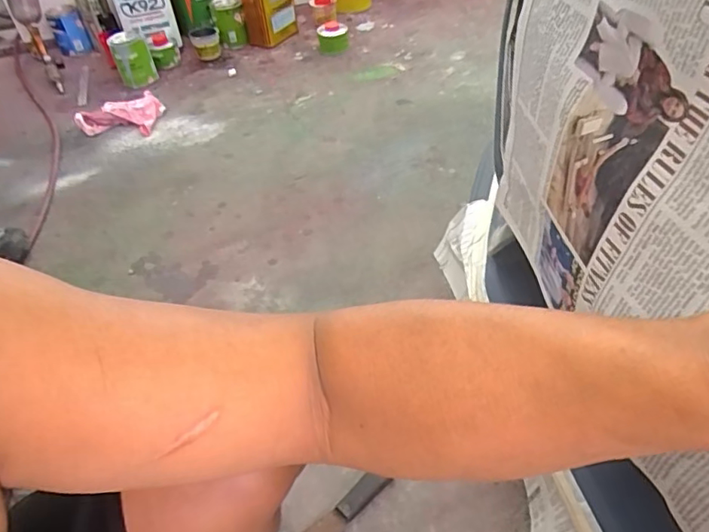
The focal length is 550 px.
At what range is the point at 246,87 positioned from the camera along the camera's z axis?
1614mm

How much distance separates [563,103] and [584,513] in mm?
375

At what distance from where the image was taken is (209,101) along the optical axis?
1.58 m

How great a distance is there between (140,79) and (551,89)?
1.55 m

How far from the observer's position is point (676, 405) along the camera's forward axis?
0.604 feet

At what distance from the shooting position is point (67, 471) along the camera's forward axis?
8.49 inches

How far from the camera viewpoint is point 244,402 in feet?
0.80

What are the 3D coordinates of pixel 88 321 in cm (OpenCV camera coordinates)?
(-10.7, 2.2, 22.0)

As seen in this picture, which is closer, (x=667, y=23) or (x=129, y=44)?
(x=667, y=23)

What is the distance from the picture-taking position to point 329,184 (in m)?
1.24

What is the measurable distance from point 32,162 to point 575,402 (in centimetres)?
153.0

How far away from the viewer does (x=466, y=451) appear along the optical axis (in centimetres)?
24.1

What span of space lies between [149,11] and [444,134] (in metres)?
1.06

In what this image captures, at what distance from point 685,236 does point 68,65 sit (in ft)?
6.79

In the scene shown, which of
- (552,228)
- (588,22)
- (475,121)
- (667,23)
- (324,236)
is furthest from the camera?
(475,121)

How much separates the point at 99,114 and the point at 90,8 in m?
0.54

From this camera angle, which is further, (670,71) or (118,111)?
(118,111)

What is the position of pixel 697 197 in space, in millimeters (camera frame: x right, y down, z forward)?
(185, -37, 293)

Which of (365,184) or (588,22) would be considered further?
(365,184)

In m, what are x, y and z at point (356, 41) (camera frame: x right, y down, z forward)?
(0.008, -0.730, 1.794)

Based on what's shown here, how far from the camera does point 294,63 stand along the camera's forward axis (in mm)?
1718

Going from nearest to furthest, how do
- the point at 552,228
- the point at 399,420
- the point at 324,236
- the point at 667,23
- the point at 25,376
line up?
the point at 25,376 < the point at 399,420 < the point at 667,23 < the point at 552,228 < the point at 324,236

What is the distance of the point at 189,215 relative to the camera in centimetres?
123.1
